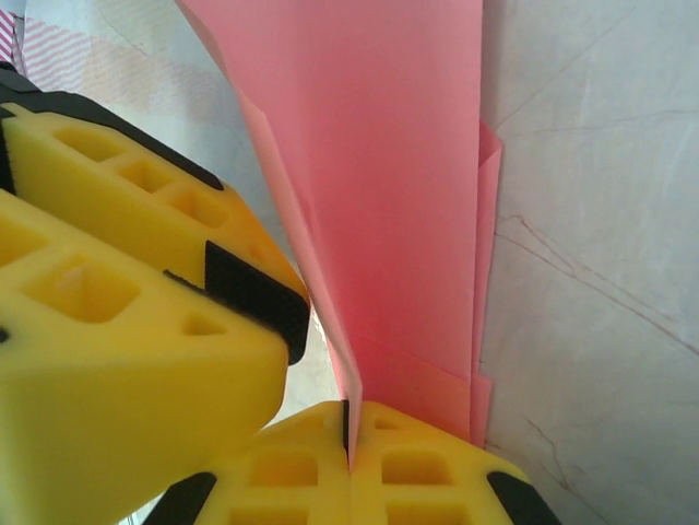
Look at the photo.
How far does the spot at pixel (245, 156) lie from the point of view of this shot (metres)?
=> 0.132 m
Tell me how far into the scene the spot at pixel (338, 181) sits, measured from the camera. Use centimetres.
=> 9.5 cm
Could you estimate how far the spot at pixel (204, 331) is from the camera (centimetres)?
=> 6.1 cm
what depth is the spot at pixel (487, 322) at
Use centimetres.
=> 7.6 cm
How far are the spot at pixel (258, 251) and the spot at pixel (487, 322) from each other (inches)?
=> 1.7 in
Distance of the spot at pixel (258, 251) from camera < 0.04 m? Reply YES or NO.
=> NO
